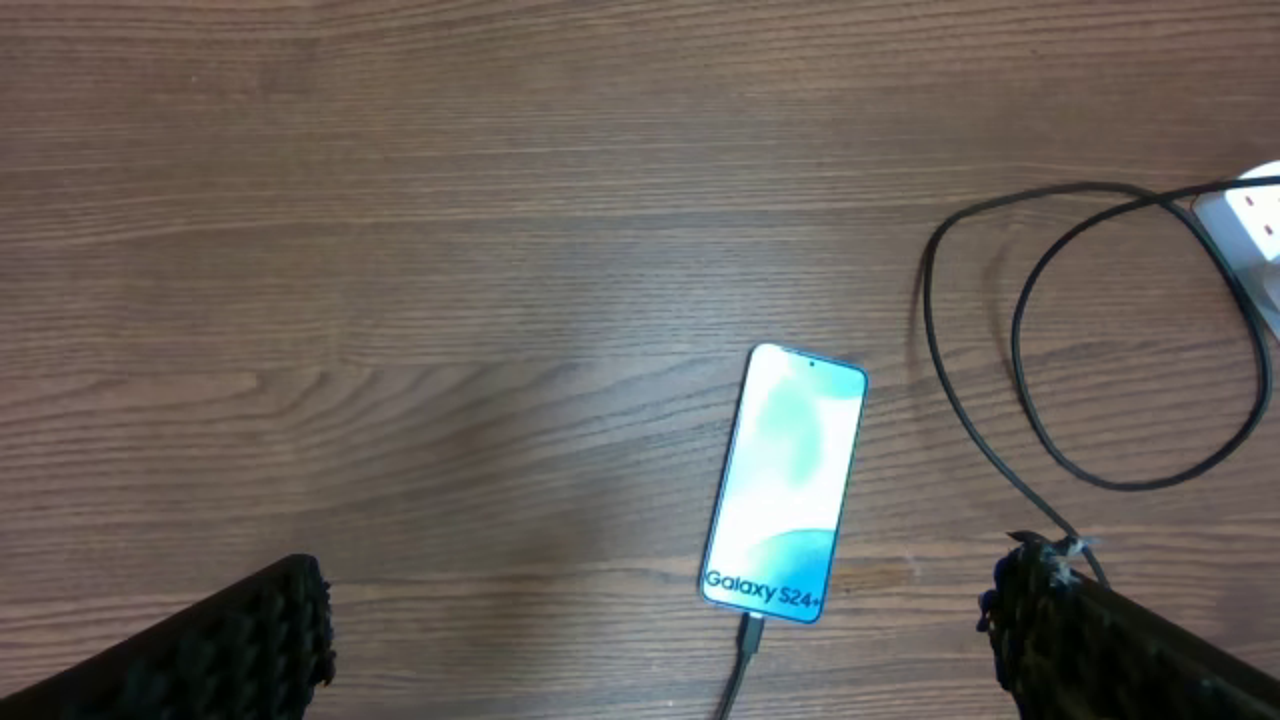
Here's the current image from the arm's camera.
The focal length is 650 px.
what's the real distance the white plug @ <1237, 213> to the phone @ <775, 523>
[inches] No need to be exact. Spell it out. fourteen inches
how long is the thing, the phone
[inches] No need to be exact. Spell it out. six inches
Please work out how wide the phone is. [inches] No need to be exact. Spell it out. three inches
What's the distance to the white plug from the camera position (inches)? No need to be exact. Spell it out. seventeen inches
